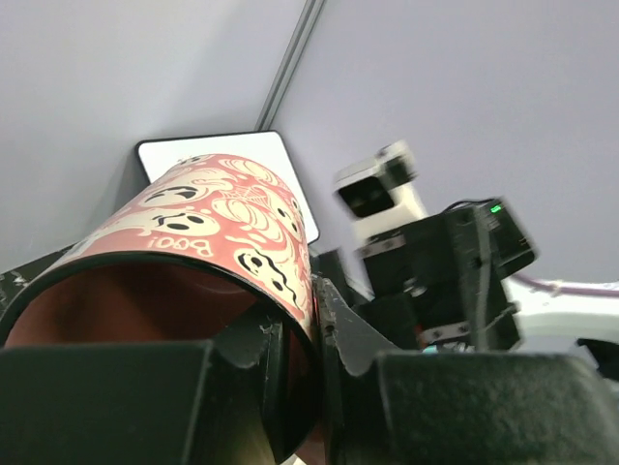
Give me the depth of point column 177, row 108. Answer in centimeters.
66.9 cm.
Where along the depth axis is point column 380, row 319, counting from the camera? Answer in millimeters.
294 mm.
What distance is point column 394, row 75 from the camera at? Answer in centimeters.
79.4 cm.
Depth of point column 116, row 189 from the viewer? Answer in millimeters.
673 mm.
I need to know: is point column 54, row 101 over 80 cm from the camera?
No.
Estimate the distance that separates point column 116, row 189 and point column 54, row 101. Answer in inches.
8.9 in.
